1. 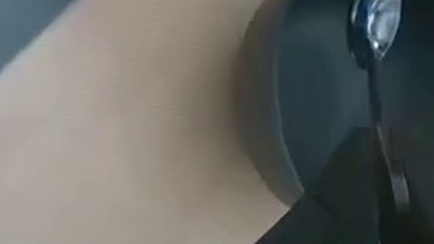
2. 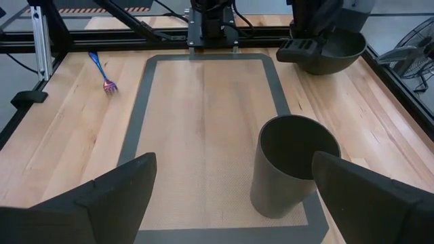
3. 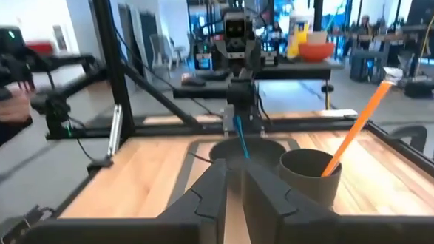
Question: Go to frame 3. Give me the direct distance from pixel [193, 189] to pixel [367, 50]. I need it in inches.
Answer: 205.8

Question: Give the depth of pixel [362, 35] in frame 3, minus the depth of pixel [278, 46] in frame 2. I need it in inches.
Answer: 153.6

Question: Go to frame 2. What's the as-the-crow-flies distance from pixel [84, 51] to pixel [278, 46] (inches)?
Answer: 18.8

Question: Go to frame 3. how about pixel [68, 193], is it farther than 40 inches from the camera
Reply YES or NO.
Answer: NO.

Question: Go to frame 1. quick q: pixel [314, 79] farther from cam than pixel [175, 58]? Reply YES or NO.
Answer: YES.

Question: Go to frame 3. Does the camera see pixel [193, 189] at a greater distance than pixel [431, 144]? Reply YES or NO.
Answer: NO.

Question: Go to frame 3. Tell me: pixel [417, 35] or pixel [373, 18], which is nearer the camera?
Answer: pixel [417, 35]

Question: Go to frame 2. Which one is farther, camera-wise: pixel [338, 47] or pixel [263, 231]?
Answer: pixel [338, 47]

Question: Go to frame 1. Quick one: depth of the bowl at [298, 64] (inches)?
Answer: 11.8

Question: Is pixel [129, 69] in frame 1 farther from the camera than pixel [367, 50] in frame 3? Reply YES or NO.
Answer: NO.

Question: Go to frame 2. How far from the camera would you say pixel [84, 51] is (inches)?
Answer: 21.0

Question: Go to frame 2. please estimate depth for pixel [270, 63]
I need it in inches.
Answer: 20.0

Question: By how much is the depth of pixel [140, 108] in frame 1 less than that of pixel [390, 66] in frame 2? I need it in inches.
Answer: 9.2

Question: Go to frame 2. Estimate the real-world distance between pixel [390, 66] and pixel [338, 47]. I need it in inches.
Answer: 4.8

